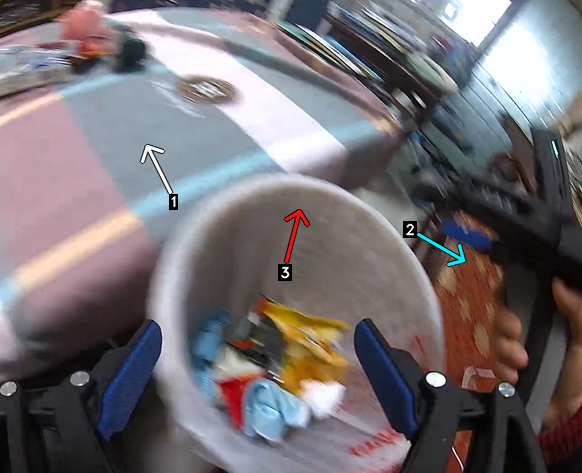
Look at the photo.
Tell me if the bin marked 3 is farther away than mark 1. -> yes
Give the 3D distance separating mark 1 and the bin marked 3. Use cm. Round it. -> 17
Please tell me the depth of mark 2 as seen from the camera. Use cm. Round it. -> 59
